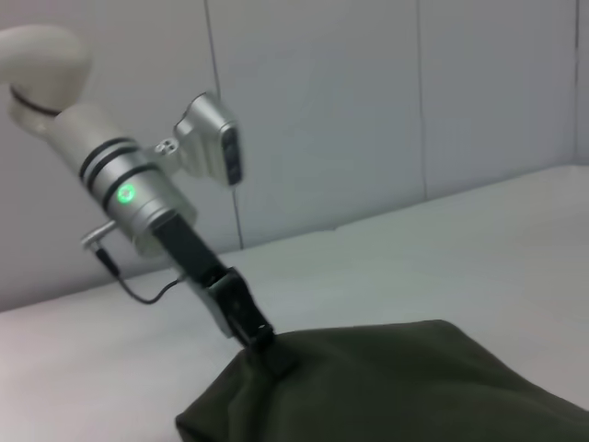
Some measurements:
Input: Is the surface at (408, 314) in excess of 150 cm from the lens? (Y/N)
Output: N
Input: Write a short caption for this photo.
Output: A robot arm handles a dark cloth on a white table.
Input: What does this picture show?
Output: A silver and black robot arm with a green light reaches down to a dark green cloth on a white surface, with a pale panelled wall behind.
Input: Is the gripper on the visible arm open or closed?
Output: It looks closed.
